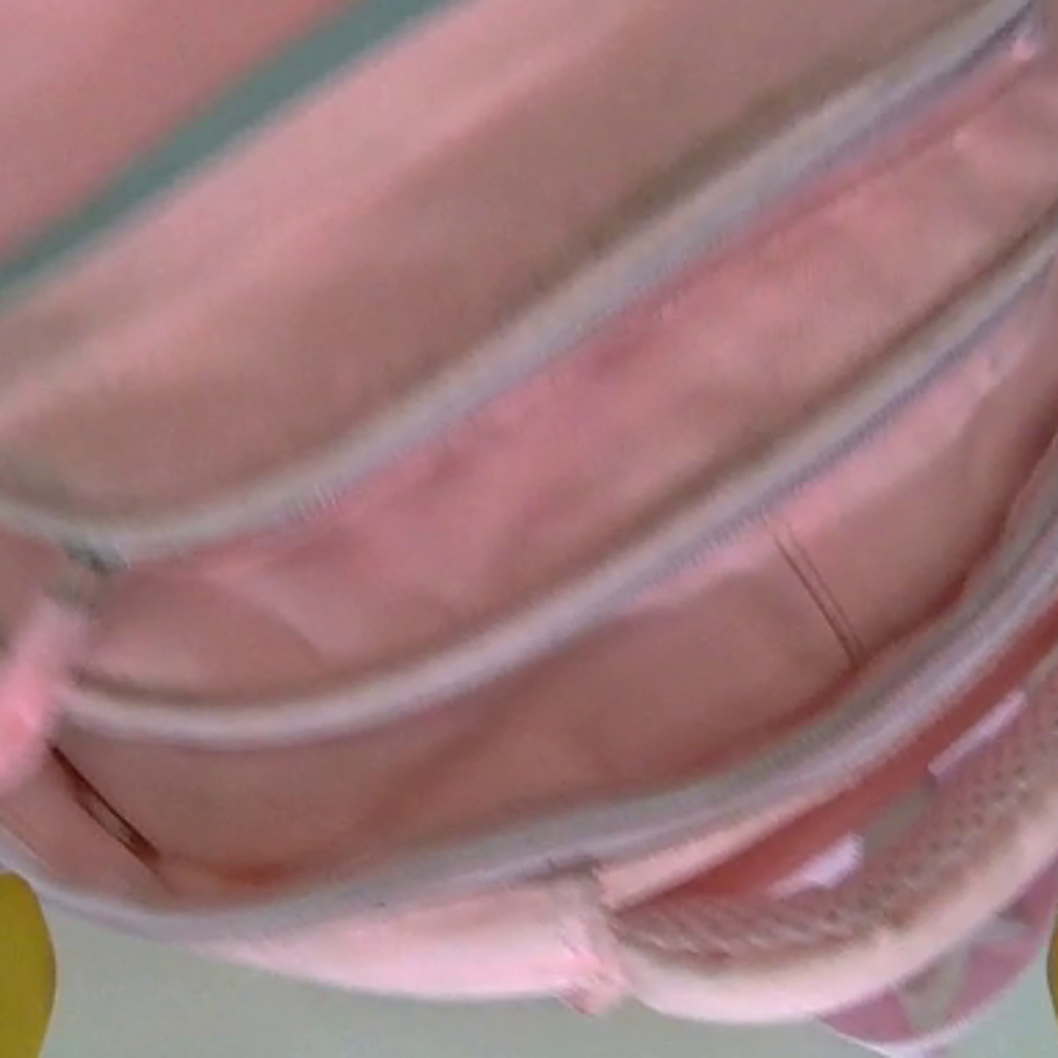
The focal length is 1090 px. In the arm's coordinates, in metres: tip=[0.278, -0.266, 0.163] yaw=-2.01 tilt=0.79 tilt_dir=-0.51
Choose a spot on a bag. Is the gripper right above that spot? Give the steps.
Bag: at (724, 209)
Where the gripper would land: (516, 919)
Offset right in the picture ≈ 0.028 m
Offset up in the picture ≈ 0.093 m
Picture right, in the arm's axes = (cos(yaw), sin(yaw)) = (cos(-2.01), sin(-2.01)) = (-0.425, -0.905)
Picture up, in the arm's axes = (-sin(yaw), cos(yaw)) = (0.905, -0.425)
Move = offset right * picture right + offset up * picture up = 0.028 * (-0.425, -0.905) + 0.093 * (0.905, -0.425) = (0.072, -0.065) m
New position = tip + move = (0.278, -0.266) + (0.072, -0.065) = (0.350, -0.331) m
Length of the move = sqrt(0.072^2 + (-0.065)^2) = 0.097 m
Lined up (within 0.02 m)? 0.097 >= 0.02, so no
